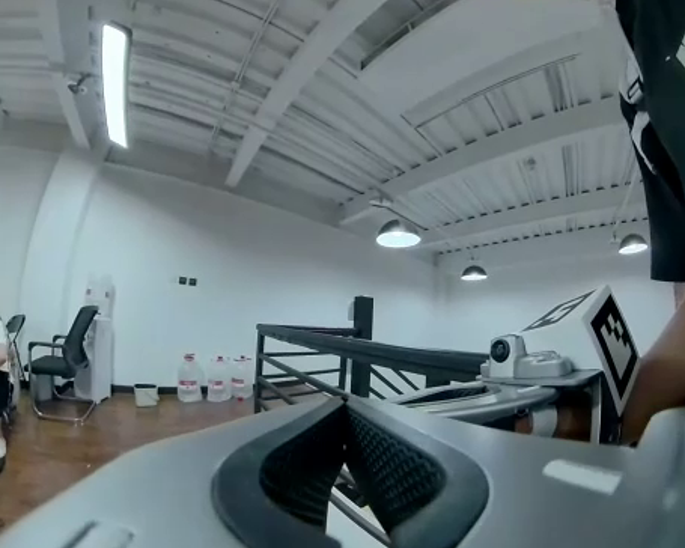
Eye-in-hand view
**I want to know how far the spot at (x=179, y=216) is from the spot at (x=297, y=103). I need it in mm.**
About 1742mm.

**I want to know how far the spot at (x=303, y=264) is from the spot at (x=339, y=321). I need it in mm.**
About 1051mm.

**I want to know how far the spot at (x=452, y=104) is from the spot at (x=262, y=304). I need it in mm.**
About 2838mm.

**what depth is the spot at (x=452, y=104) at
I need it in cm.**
Its depth is about 145.9cm.

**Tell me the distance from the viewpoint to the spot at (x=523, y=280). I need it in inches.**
171.4in or so.

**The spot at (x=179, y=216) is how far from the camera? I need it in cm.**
I'd say 223.9cm.

